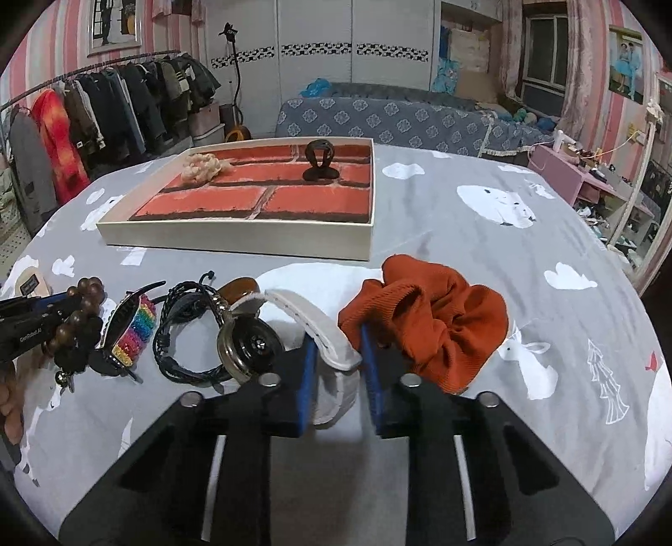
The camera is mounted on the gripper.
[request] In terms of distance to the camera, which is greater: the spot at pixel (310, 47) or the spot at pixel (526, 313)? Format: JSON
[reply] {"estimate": "spot at pixel (310, 47)"}
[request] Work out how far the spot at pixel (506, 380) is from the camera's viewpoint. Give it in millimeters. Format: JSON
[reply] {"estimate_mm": 124}
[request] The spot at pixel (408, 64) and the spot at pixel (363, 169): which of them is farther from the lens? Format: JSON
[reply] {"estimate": "spot at pixel (408, 64)"}
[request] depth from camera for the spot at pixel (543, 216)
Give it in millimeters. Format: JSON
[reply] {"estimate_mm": 260}
